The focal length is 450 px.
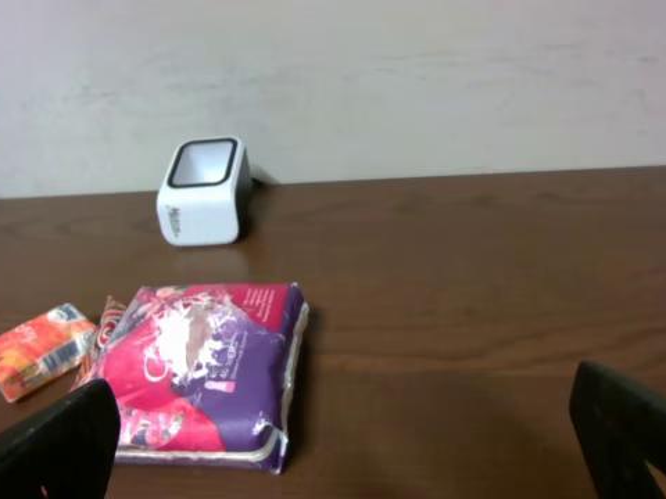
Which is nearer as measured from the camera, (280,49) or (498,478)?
(498,478)

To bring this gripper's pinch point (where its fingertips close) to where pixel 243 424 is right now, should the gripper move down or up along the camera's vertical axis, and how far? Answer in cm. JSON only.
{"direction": "down", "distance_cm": 5.6}

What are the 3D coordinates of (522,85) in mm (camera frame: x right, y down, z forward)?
(218, -189, 514)

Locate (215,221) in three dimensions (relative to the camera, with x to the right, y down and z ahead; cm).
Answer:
(-12.4, -3.0, 47.9)

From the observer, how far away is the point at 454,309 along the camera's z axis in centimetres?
36.6

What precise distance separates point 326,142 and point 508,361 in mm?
366

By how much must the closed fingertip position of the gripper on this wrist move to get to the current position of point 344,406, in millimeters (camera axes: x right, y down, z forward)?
(8, 69, 201)

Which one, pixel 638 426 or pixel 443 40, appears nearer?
pixel 638 426

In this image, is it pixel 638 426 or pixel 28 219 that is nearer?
pixel 638 426

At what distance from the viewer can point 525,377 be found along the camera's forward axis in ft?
0.985

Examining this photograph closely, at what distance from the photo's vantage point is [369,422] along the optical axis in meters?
0.285

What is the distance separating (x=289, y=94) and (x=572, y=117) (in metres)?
0.339

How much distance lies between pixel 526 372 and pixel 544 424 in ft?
0.137

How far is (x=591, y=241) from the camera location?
426mm

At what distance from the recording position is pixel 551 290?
0.374 metres

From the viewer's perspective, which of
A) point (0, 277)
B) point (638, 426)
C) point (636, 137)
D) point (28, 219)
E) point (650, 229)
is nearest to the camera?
point (638, 426)

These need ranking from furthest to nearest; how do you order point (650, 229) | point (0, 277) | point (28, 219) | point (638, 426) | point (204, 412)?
1. point (28, 219)
2. point (0, 277)
3. point (650, 229)
4. point (204, 412)
5. point (638, 426)

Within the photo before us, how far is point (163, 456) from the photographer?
0.240 m

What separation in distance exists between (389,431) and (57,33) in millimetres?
598

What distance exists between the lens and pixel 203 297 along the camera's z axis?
0.308 metres

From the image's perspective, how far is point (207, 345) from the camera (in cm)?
26.7

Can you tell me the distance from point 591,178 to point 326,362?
41.6cm

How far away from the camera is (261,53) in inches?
20.91

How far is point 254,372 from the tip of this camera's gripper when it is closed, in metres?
0.169

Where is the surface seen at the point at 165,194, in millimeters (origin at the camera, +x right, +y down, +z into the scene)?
(-177, -58, 477)

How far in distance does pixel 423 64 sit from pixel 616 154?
261 millimetres

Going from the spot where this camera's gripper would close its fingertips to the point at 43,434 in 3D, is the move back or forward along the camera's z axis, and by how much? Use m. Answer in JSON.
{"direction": "back", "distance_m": 0.023}
